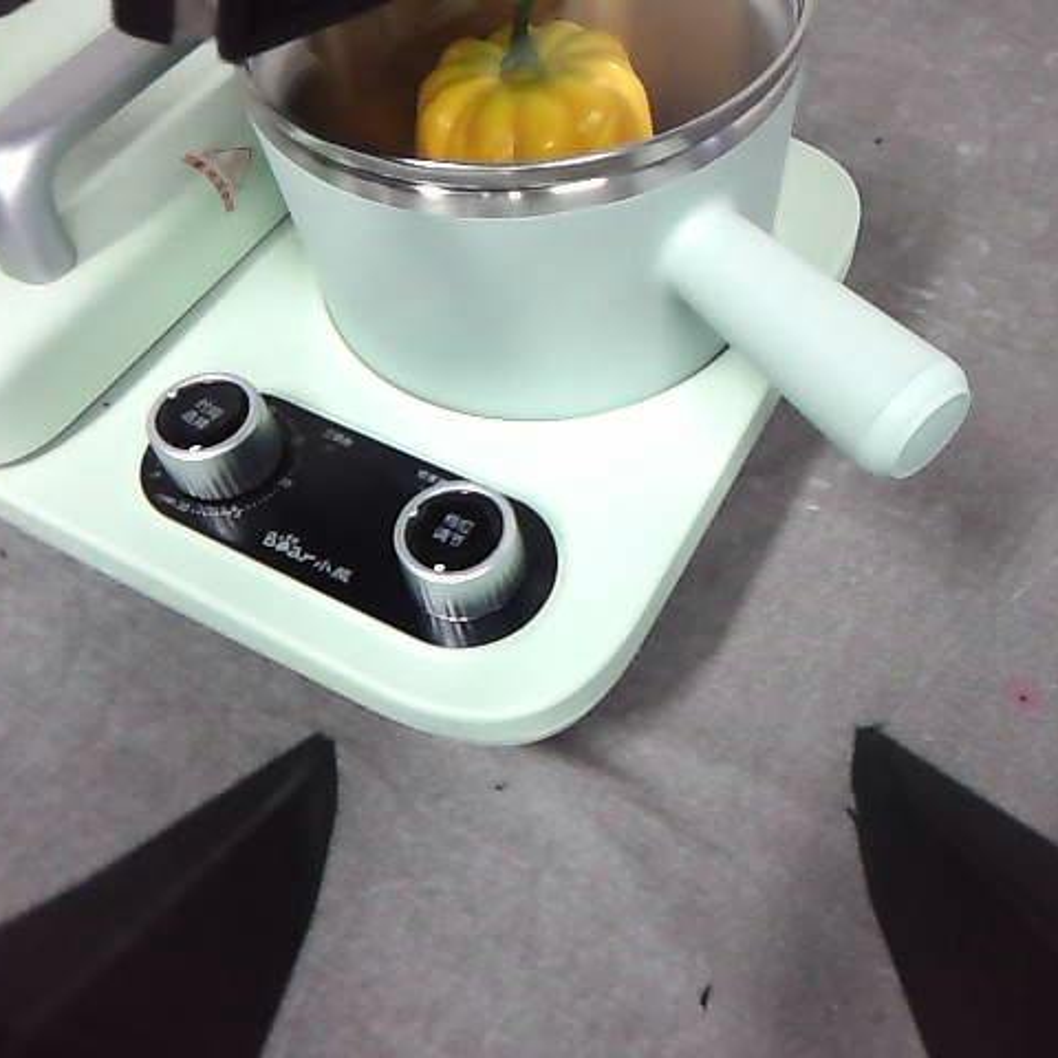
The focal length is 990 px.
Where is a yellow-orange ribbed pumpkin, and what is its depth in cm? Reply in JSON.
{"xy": [532, 93], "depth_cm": 30.9}
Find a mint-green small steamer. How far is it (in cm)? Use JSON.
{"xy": [532, 285], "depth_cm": 25.7}
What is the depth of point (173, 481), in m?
0.295
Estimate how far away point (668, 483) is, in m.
0.290
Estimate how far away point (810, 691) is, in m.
0.312
